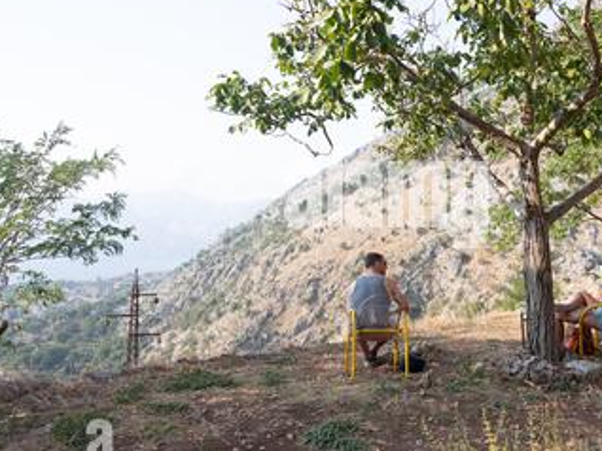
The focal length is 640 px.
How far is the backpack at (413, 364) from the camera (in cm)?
803.1
